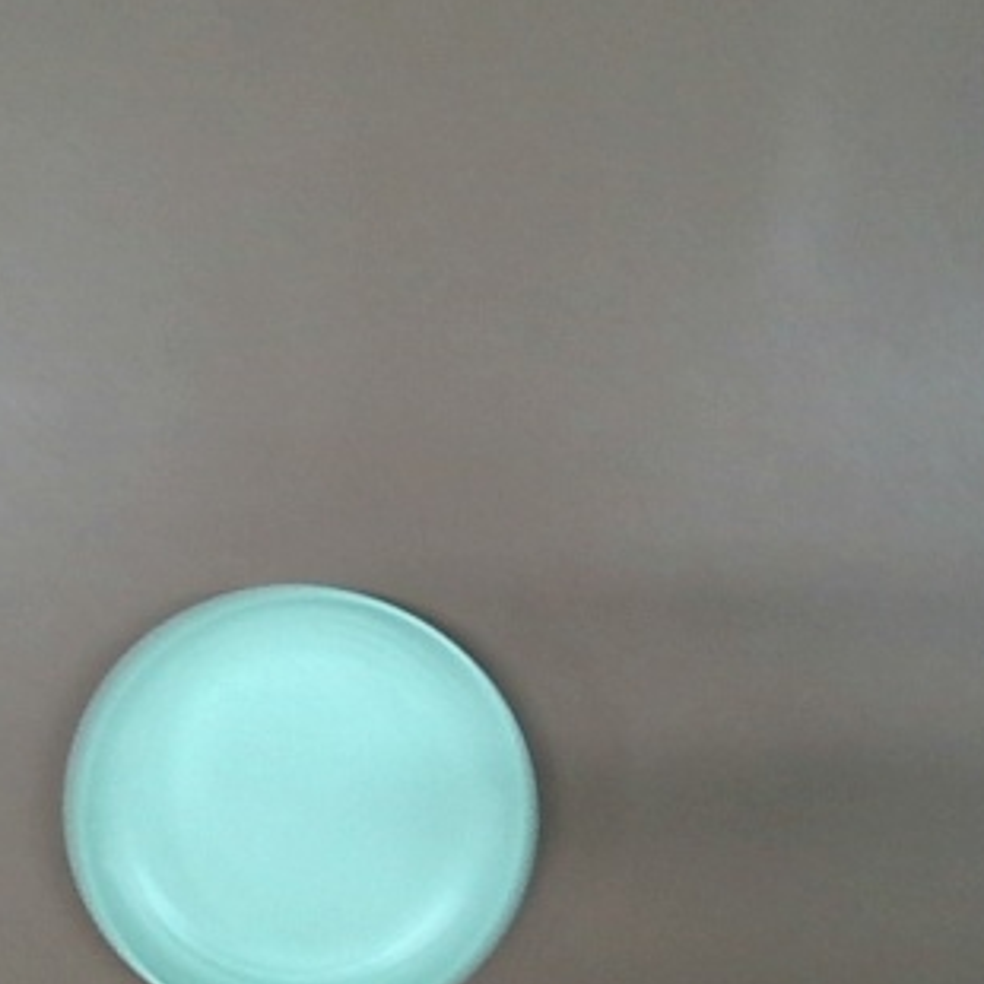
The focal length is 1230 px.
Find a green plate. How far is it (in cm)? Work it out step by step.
Pixel: (299, 811)
Opposite edges: (61, 812), (538, 812)
Size in the image = 538 - 61 = 477 px
Physical size ≈ 20.5 cm
Distance = focal length · physical size / size in the image = 1230 · 20.5 / 477 = 52.9 cm
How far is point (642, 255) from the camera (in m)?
0.53
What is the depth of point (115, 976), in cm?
56.5
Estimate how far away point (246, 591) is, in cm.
51.6
